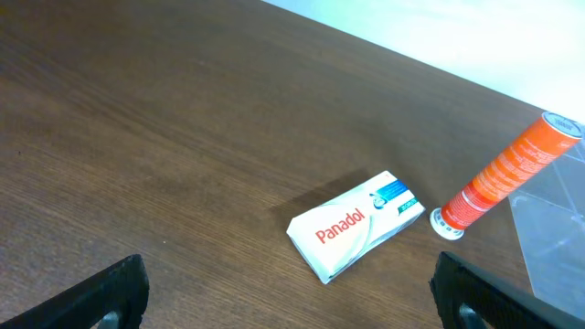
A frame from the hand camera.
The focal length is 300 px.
Suppose a robot must pull the orange tube, not push it, so it ends up further off-centre in the image. Which side of the orange tube should the gripper hold, right or left? Answer: right
After a pan to centre the orange tube that stops halfway, on which side of centre does the orange tube remain, left or right? Answer: right
